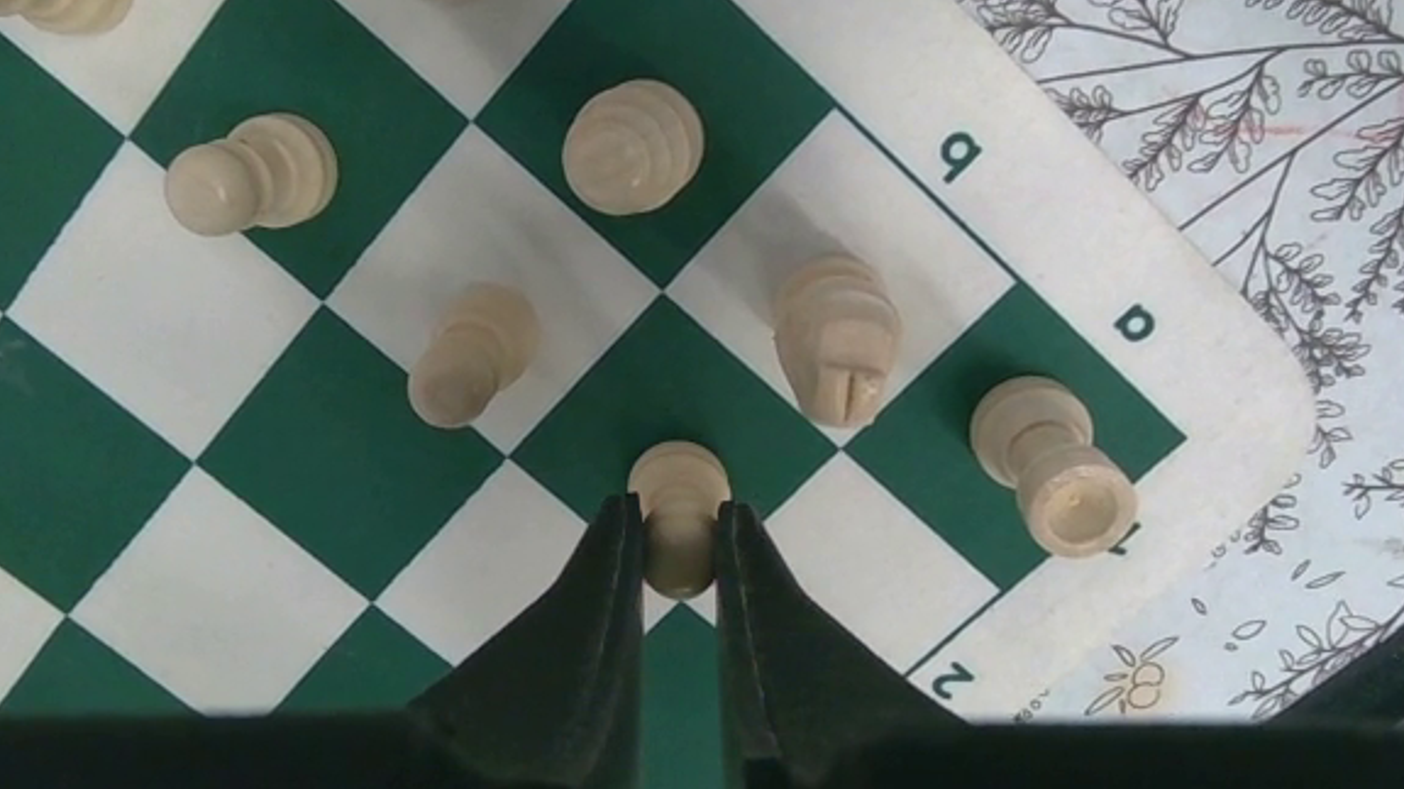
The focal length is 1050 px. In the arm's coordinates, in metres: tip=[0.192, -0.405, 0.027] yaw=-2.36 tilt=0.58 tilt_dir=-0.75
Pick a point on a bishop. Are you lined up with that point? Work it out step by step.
Bishop: pixel (636, 150)
Spot straight below the gripper: (691, 494)
Gap right in the image ≈ -0.005 m
Gap up in the image ≈ 0.053 m
Image right, in the arm's axes = (cos(yaw), sin(yaw)) = (cos(-2.36), sin(-2.36)) = (-0.710, -0.704)
Image up, in the arm's axes = (-sin(yaw), cos(yaw)) = (0.704, -0.710)
Move = gap right × image right + gap up × image up = -0.005 × (-0.710, -0.704) + 0.053 × (0.704, -0.710) = (0.041, -0.034) m
New position = tip + move = (0.192, -0.405) + (0.041, -0.034) = (0.233, -0.439) m
Length of the move = √(0.041² + (-0.034)²) = 0.053 m
Lined up (within 0.02 m)? 0.053 ≥ 0.02, so no
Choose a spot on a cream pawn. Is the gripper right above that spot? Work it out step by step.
Cream pawn: pixel (675, 477)
Spot straight below the gripper: (691, 494)
Gap right in the image ≈ -0.003 m
Gap up in the image ≈ 0.003 m
Image right, in the arm's axes = (cos(yaw), sin(yaw)) = (cos(-2.36), sin(-2.36)) = (-0.710, -0.704)
Image up, in the arm's axes = (-sin(yaw), cos(yaw)) = (0.704, -0.710)
Move = gap right × image right + gap up × image up = -0.003 × (-0.710, -0.704) + 0.003 × (0.704, -0.710) = (0.004, 0.000) m
New position = tip + move = (0.192, -0.405) + (0.004, 0.000) = (0.196, -0.405) m
Length of the move = √(0.004² + 0.000²) = 0.004 m
Lined up (within 0.02 m)? 0.004 < 0.02, so yes
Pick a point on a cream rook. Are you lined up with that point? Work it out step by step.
Cream rook: pixel (1051, 465)
Spot straight below the gripper: (691, 494)
Gap right in the image ≈ 0.047 m
Gap up in the image ≈ 0.013 m
Image right, in the arm's axes = (cos(yaw), sin(yaw)) = (cos(-2.36), sin(-2.36)) = (-0.710, -0.704)
Image up, in the arm's axes = (-sin(yaw), cos(yaw)) = (0.704, -0.710)
Move = gap right × image right + gap up × image up = 0.047 × (-0.710, -0.704) + 0.013 × (0.704, -0.710) = (-0.024, -0.042) m
New position = tip + move = (0.192, -0.405) + (-0.024, -0.042) = (0.168, -0.447) m
Length of the move = √((-0.024)² + (-0.042)²) = 0.048 m
Lined up (within 0.02 m)? 0.048 ≥ 0.02, so no
